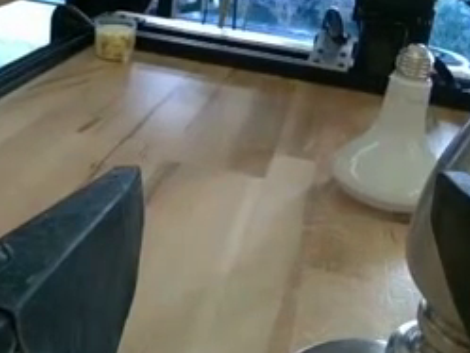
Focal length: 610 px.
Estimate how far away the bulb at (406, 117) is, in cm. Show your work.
Physical span ≈ 12.2 cm
Opposite edges: (364, 203), (431, 68)
Apparent span = √((431 − 364)² + (203 − 68)²) = 151 px
Depth = focal length × physical span ÷ apparent span = 610 × 12.2 ÷ 151 = 49.3 cm
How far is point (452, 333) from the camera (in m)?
0.20
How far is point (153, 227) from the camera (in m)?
0.45
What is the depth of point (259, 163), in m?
0.56
